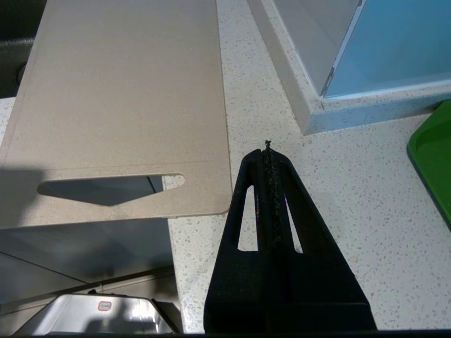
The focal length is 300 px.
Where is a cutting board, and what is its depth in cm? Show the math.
Pixel: (122, 94)
Edge pixels: (10, 115), (224, 101)
Size in the image = √((224 − 10)² + (115 − 101)²) = 214 px
Physical size ≈ 26.0 cm
Depth = focal length × physical size ÷ size in the image = 300 × 26.0 ÷ 214 = 36.4 cm
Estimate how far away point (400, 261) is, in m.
0.298
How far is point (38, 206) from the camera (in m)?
0.309
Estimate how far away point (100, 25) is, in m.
0.443
